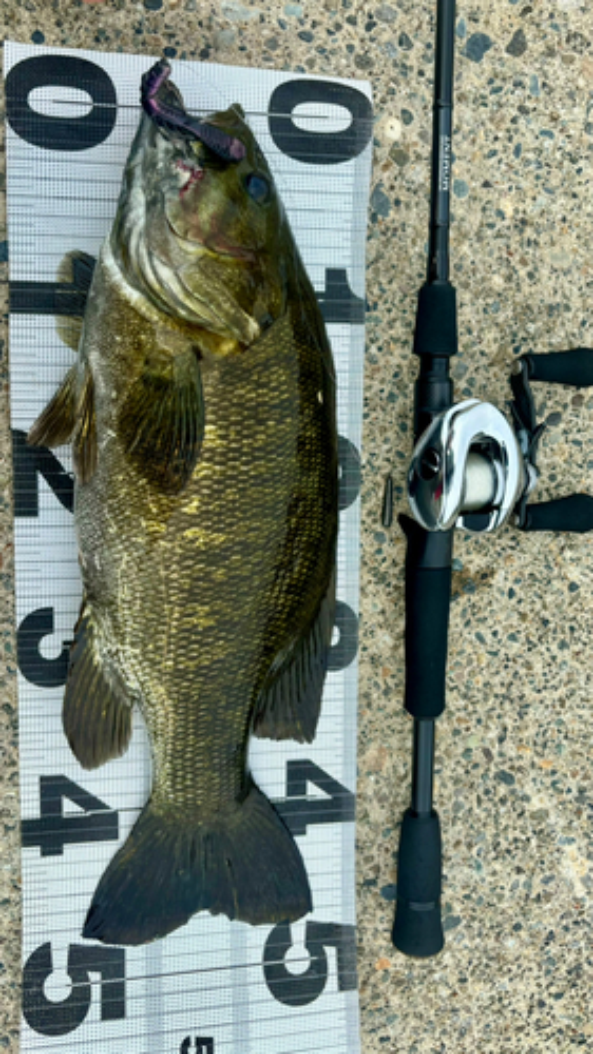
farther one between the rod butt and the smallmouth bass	the rod butt
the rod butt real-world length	3.6 inches
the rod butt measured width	1.1 inches
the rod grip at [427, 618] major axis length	4.6 inches
